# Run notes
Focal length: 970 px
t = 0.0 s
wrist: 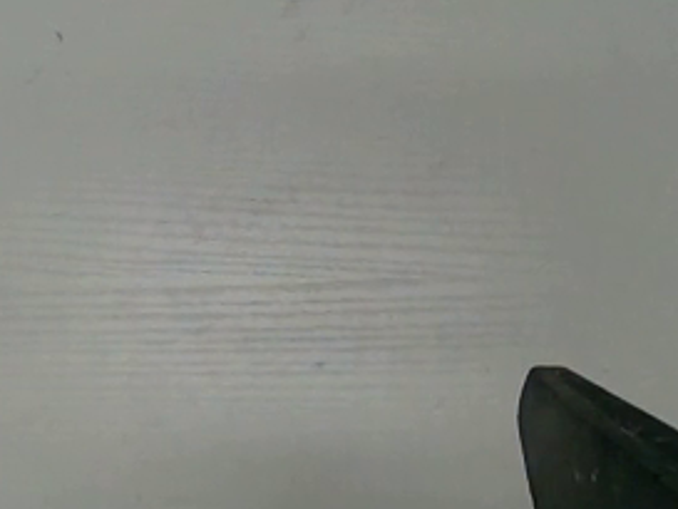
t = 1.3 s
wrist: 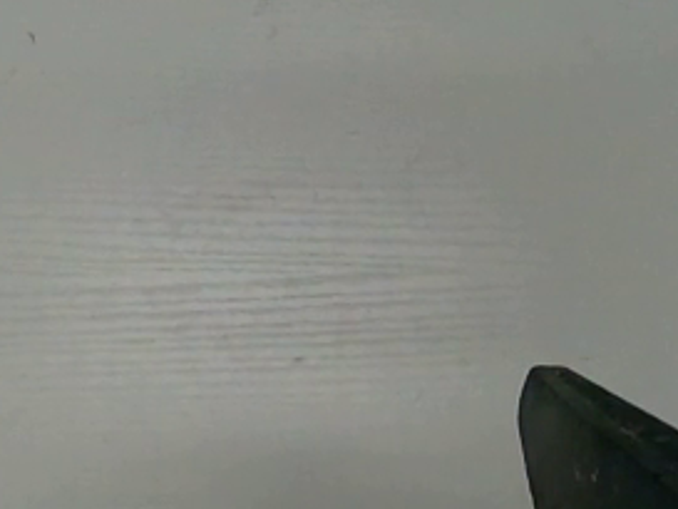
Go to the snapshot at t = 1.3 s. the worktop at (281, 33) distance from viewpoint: 14.4 in
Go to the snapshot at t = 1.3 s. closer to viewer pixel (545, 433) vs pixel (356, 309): pixel (545, 433)
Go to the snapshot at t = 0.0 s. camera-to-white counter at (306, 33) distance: 14.4 in
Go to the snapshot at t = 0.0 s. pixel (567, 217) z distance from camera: 14.1 in
